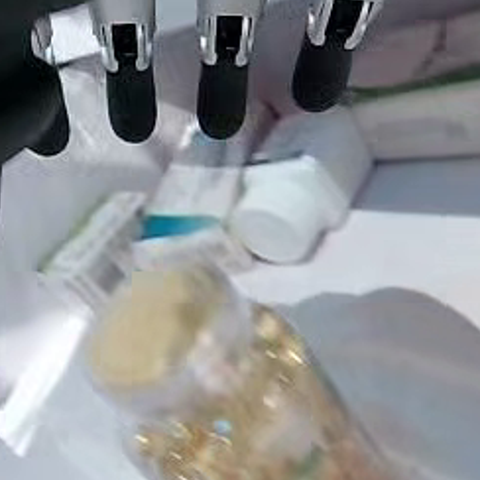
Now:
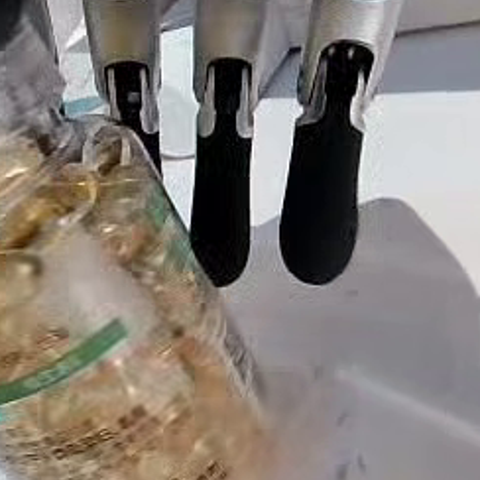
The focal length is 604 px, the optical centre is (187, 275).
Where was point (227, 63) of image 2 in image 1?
moved
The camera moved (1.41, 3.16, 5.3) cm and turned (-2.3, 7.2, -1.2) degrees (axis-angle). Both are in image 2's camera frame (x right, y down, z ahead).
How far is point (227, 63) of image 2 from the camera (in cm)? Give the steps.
Same point in image 1: it moved, so can't triangulate
Depth ~ 12.5 cm
